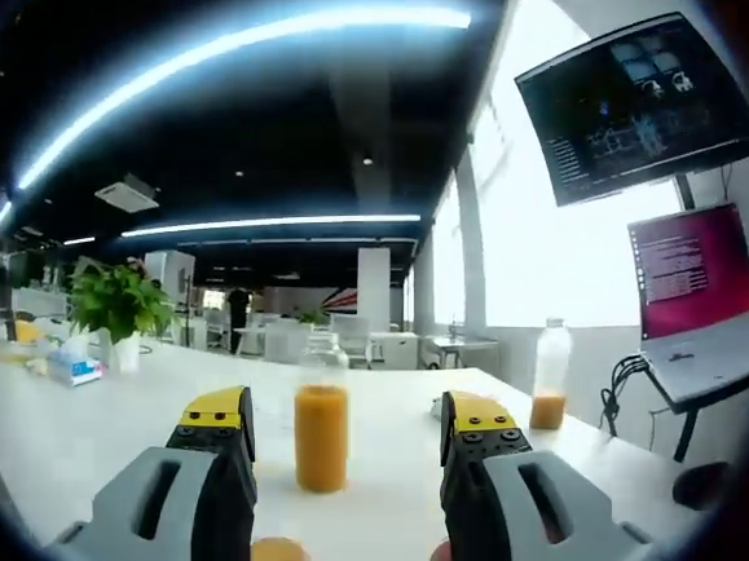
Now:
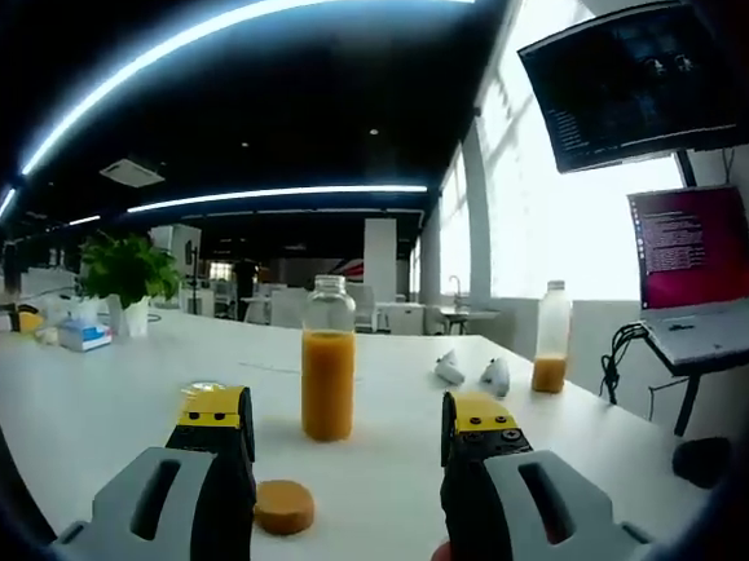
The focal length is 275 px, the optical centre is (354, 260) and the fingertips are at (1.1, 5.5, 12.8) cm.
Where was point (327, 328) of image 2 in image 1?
[321, 382]
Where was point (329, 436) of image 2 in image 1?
[323, 486]
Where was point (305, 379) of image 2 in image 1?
[299, 431]
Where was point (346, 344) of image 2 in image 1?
[339, 398]
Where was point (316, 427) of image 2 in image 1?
[310, 477]
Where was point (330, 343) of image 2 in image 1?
[323, 398]
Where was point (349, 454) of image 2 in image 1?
[344, 502]
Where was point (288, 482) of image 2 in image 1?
[281, 539]
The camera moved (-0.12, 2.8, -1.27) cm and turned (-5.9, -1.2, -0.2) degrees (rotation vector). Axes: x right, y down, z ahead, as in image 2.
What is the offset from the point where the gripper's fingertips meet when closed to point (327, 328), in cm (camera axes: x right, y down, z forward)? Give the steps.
In image 1: (321, 382)
Lens distortion: too large to triangulate
Estimated depth ≈ 30.9 cm
Right of the camera ≈ -3.1 cm
Down from the camera ≈ 7.9 cm
From the fingertips = (right, down, depth) - fingertips = (-3.1, 7.9, 30.9) - (1.1, 5.5, 12.8) = (-4.2, 2.4, 18.1) cm
Between the fingers? no
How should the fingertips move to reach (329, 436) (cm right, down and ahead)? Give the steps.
In image 1: (323, 486)
Lens distortion: too large to triangulate
Estimated depth ≈ 29.1 cm
Right of the camera ≈ -3.2 cm
Down from the camera ≈ 21.9 cm
From the fingertips = (right, down, depth) - fingertips = (-3.2, 21.9, 29.1) - (1.1, 5.5, 12.8) = (-4.3, 16.4, 16.3) cm
Between the fingers? no
